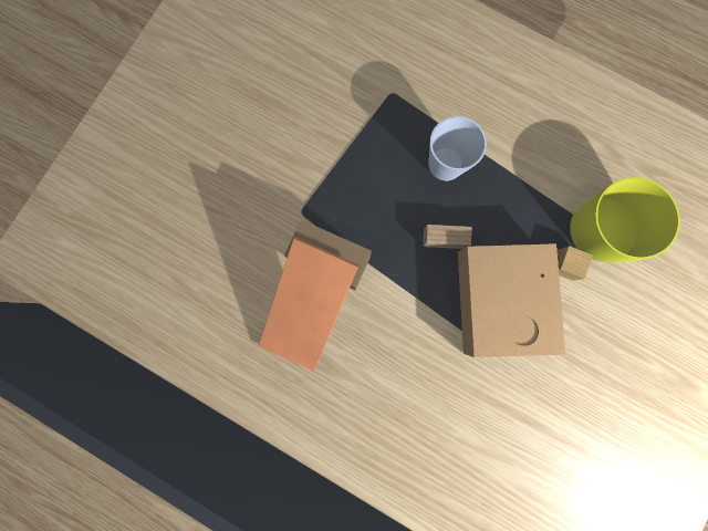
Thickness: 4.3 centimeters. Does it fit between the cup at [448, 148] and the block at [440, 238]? yes
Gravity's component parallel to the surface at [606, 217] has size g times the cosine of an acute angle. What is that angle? around 90°
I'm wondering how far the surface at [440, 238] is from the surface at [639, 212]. around 34.0 centimeters
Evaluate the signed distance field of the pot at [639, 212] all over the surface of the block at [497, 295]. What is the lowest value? around 5.4 centimeters
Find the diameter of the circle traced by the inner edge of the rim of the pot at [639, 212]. around 12.0 centimeters
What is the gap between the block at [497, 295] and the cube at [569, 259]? around 1.5 centimeters
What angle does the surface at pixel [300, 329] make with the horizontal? around 32°
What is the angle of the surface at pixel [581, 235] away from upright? around 5°
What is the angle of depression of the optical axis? around 83°
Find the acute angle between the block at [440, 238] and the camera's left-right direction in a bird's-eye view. around 3°
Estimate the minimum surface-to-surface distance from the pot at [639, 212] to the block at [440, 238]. around 17.3 centimeters
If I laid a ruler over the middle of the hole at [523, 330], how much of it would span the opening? around 4.6 centimeters
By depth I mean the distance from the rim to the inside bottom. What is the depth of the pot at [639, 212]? around 8.7 centimeters
